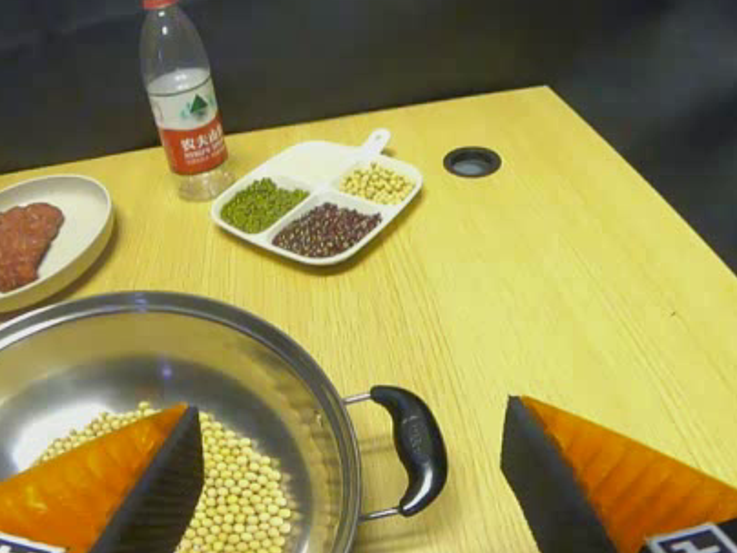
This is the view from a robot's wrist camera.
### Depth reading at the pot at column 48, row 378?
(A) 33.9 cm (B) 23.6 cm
(A)

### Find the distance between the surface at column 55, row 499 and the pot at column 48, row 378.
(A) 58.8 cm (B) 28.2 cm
(B)

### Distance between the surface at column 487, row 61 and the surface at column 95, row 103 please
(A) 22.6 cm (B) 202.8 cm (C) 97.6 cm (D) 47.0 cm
(D)

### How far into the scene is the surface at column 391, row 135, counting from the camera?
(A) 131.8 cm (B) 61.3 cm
(B)

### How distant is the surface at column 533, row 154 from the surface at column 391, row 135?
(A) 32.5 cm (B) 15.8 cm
(B)

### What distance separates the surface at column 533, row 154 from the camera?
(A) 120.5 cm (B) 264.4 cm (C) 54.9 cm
(C)

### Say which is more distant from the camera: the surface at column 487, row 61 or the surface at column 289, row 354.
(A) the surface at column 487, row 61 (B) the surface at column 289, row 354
(A)

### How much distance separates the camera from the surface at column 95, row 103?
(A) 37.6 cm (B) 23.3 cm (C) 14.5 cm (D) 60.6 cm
(D)

